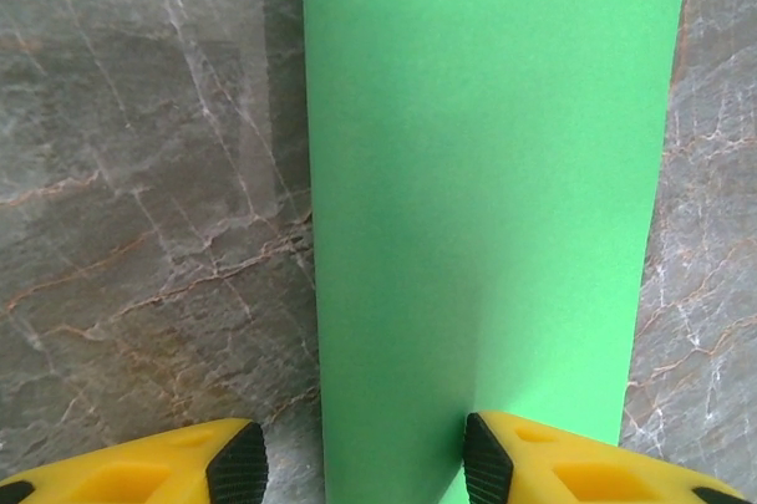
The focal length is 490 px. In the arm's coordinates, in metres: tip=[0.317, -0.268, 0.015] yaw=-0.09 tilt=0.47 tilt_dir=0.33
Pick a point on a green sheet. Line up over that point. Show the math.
Green sheet: pixel (489, 85)
Spot straight below the gripper: (358, 432)
Error right in the image ~ 0.026 m
Error up in the image ~ 0.063 m
Image right, in the arm's axes = (cos(yaw), sin(yaw)) = (cos(-0.09), sin(-0.09)) = (0.996, -0.090)
Image up, in the arm's axes = (-sin(yaw), cos(yaw)) = (0.090, 0.996)
Move = error right * image right + error up * image up = 0.026 * (0.996, -0.090) + 0.063 * (0.090, 0.996) = (0.032, 0.060) m
New position = tip + move = (0.317, -0.268) + (0.032, 0.060) = (0.349, -0.208) m
Distance to move = sqrt(0.032**2 + 0.060**2) = 0.068 m
Already lined up (within 0.02 m)? 0.068 >= 0.02, so no
